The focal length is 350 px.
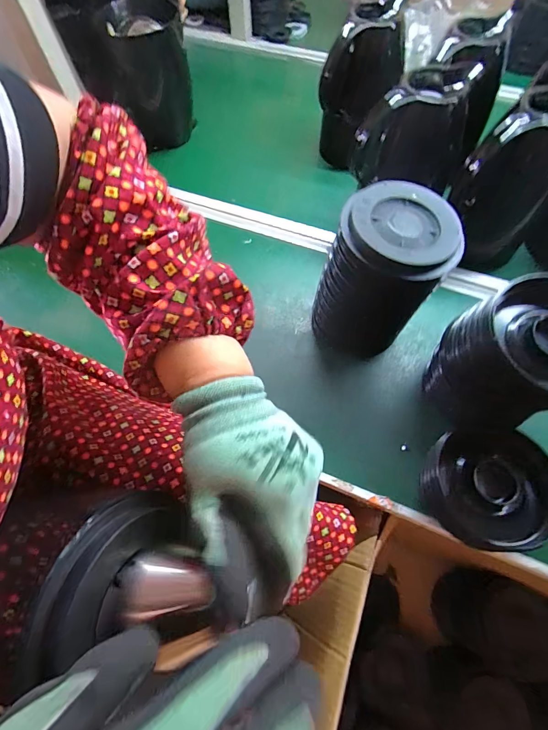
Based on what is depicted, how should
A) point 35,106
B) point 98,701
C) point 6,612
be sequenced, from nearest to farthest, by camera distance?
point 98,701 < point 6,612 < point 35,106

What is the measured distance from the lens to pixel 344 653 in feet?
1.19

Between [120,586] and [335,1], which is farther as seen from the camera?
[335,1]

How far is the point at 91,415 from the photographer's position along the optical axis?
34.0 cm

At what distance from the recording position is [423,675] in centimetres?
55.5

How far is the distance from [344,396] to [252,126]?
80.8 cm

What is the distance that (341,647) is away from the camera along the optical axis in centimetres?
36.8

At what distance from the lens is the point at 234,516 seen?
190 mm

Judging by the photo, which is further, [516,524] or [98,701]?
[516,524]

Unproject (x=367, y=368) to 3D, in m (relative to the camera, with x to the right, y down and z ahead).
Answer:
(0.127, 0.005, 0.485)

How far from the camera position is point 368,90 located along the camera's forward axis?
59.6 centimetres

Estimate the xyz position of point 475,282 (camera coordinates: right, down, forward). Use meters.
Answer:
(0.304, -0.124, 0.532)

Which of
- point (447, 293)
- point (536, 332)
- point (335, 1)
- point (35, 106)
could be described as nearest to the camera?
point (35, 106)

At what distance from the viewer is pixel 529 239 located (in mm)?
534

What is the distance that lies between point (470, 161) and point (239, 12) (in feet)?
2.51

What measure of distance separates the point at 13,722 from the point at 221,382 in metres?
0.16

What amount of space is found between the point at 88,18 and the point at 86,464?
27.60 inches

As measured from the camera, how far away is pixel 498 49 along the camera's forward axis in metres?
0.49

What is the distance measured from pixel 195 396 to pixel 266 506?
0.08 metres

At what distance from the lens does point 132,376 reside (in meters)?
0.23

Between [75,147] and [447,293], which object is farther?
[447,293]

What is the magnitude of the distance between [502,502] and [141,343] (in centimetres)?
36.8

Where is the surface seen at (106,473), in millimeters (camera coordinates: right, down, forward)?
(-138, 90, 292)
